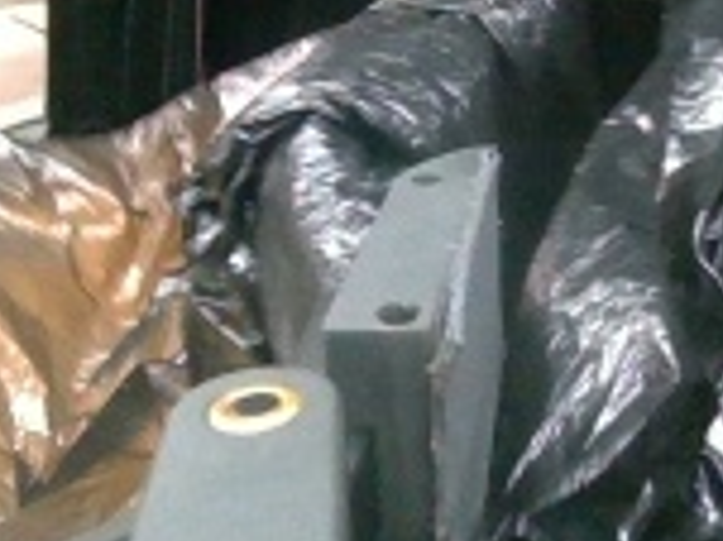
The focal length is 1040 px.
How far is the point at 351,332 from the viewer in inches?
3.02

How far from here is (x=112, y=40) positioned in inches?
67.23

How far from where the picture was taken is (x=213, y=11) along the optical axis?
1826mm

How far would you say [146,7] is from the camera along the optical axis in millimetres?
1701

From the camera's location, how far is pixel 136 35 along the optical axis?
172.4 cm

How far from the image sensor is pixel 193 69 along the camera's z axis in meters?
1.82

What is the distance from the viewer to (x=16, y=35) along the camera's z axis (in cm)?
215.6
